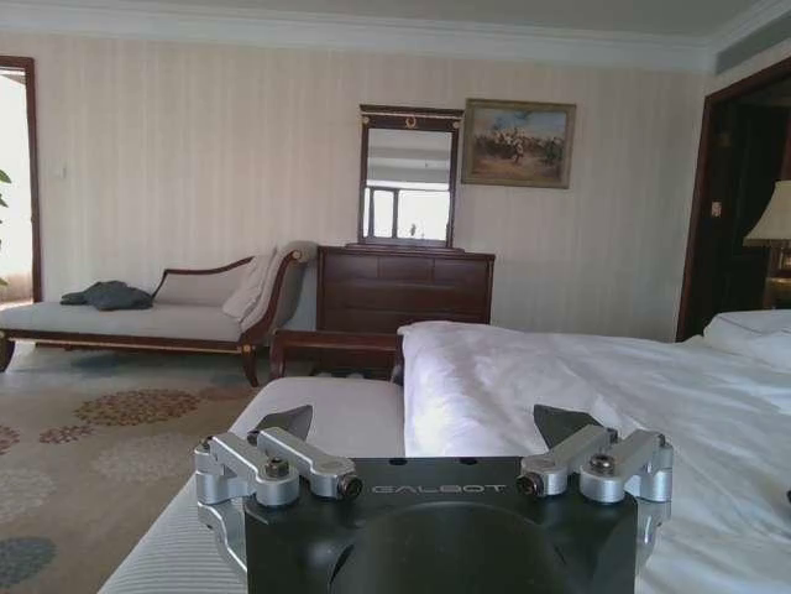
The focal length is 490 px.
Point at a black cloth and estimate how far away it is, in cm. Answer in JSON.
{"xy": [111, 296], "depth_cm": 307.0}
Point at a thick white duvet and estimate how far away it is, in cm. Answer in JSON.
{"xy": [476, 378], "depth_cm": 111.7}
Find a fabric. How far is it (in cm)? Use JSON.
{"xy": [202, 322], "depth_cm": 291.5}
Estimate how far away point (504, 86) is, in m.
3.465
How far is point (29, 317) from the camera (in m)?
2.852
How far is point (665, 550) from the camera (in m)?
0.471
